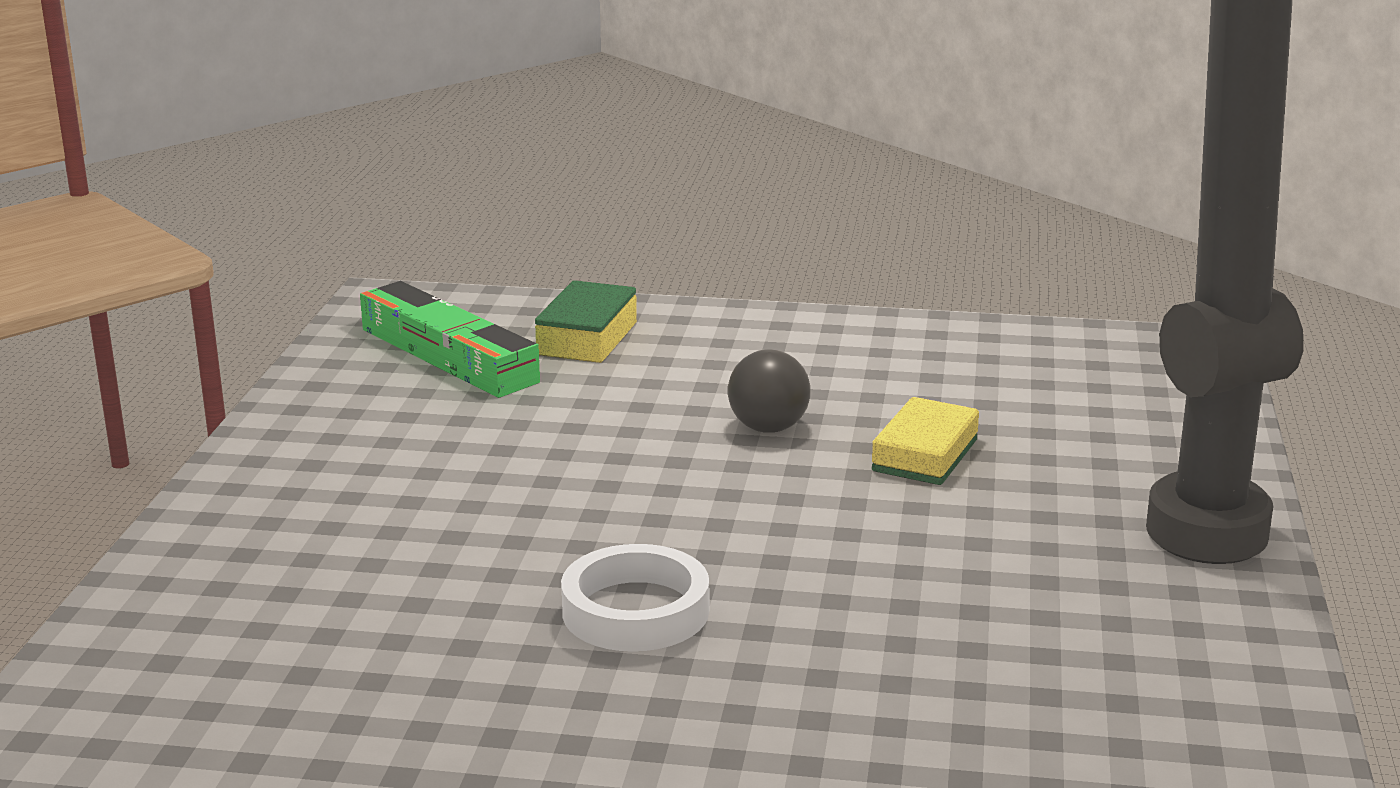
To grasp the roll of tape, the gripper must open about 0.1 m.
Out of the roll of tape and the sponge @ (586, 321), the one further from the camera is the sponge.
